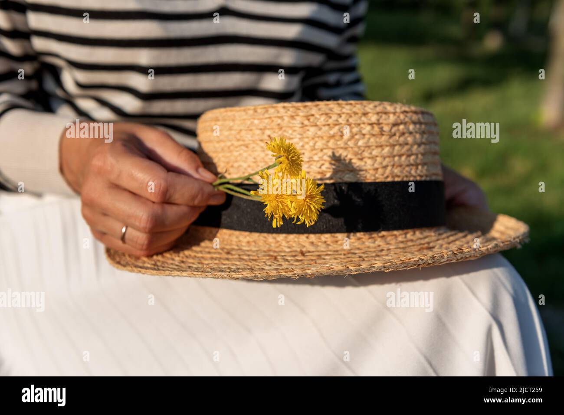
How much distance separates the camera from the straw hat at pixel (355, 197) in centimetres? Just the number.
60.7
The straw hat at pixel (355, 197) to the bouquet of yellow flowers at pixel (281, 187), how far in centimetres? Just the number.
6.2
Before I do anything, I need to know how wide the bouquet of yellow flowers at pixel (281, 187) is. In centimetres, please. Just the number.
5.3
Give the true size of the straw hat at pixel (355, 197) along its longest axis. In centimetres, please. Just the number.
30.8
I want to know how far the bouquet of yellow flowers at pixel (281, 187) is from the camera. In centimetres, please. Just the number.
57.8
